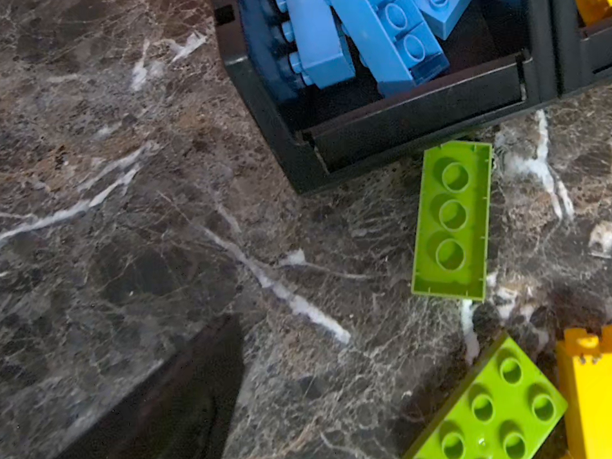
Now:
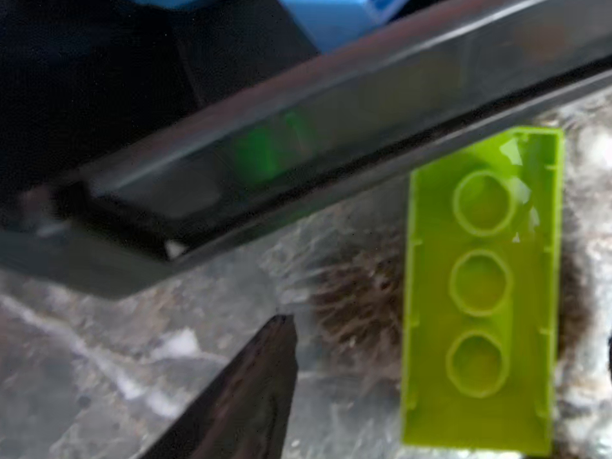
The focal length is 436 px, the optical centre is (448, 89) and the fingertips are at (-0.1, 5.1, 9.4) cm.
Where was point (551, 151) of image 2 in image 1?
[486, 153]
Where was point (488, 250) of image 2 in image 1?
[458, 200]
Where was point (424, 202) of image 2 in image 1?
[428, 174]
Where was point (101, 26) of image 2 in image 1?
[300, 89]
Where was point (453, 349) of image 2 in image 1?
[439, 247]
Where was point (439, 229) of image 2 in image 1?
[435, 187]
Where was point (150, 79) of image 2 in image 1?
[312, 114]
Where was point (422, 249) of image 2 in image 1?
[426, 195]
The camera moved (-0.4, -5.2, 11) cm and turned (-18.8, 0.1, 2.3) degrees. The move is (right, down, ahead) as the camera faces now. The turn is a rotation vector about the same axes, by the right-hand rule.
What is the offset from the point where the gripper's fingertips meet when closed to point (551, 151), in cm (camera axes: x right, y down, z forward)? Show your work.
Match in image 1: (486, 153)
Lens distortion: small
With the camera's turn undone = (486, 153) rotated by (18.8, -0.1, -2.3) degrees = (485, 7)
Parallax in y = 7 - 151 = -144 px
Pixels from centre = 7 - 89 = -82 px
Depth = (focal length × move down - pixels from centre × move ahead) / parallax = (436 × (-5.2) - (-82) × 11) / (-144) = (-2267.2 - (-902)) / (-144) = -1365.2 / (-144) = 9.5 cm
Right of the camera = (x - centre x) × depth / focal length = (551 - 448) × 9.5 / 436 = 2.2 cm
Down from the camera = (y - centre y) × depth / focal length = (151 - 89) × 9.5 / 436 = 1.4 cm
Offset = (right, down, depth) - fingertips = (2.2, 1.4, 9.5) - (-0.1, 5.1, 9.4) = (2.3, -3.7, 0.1) cm
Would closing now pinch that exact spot? no
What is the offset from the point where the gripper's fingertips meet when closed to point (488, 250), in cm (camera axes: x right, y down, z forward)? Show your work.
Match in image 1: (458, 200)
Lens distortion: small
With the camera's turn undone = (458, 200) rotated by (18.8, -0.1, -2.3) degrees = (458, 54)
Parallax in y = 54 - 250 = -196 px
Pixels from centre = 54 - 89 = -35 px
Depth = (focal length × move down - pixels from centre × move ahead) / parallax = (436 × (-5.2) - (-35) × 11) / (-196) = (-2267.2 - (-385)) / (-196) = -1882.2 / (-196) = 9.6 cm
Right of the camera ≈ 0.9 cm
Down from the camera ≈ 3.3 cm
Offset = (right, down, depth) - fingertips = (0.9, 3.3, 9.6) - (-0.1, 5.1, 9.4) = (1.0, -1.8, 0.2) cm
Would closing now pinch that exact spot? maybe
